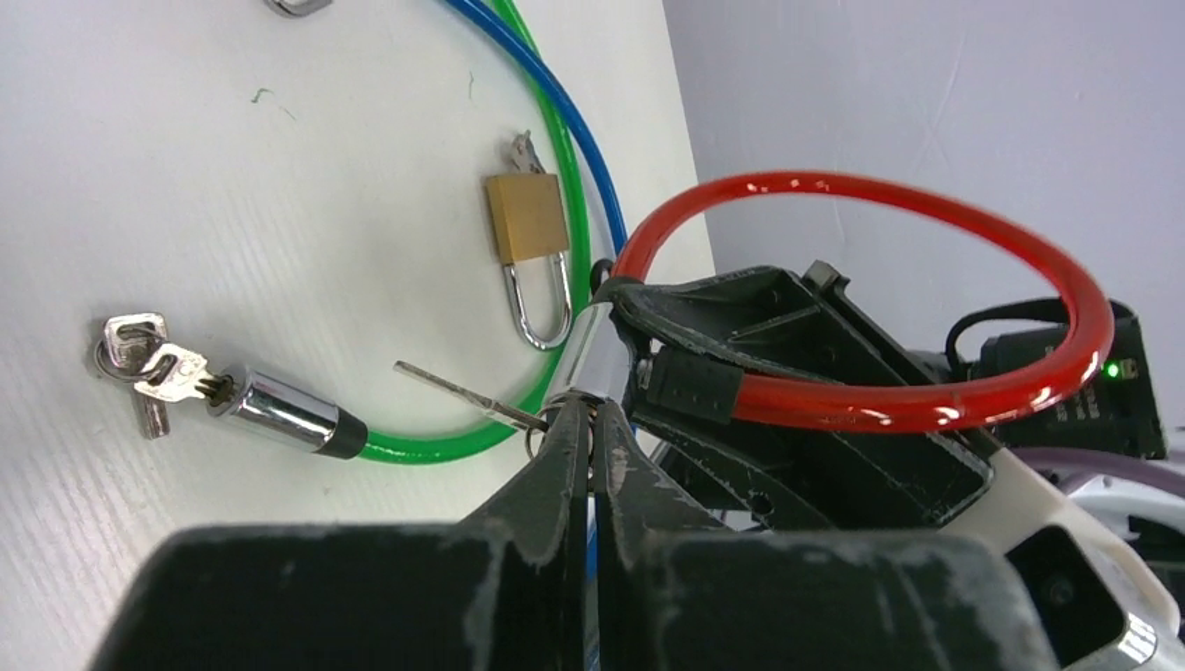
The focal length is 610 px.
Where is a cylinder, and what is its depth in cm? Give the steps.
Position in the image: (277, 411)
Edge pixels: (281, 441), (301, 390)
Span in the image = √((301 - 281)² + (441 - 390)²) = 55 px
True span ≈ 1.9 cm
Distance from the camera = focal length × true span / span in the image = 610 × 1.9 / 55 = 21.1 cm
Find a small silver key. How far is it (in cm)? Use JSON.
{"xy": [133, 332], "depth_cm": 18.8}
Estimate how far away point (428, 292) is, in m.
0.305
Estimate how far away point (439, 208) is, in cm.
31.7
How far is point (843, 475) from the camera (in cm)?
20.5
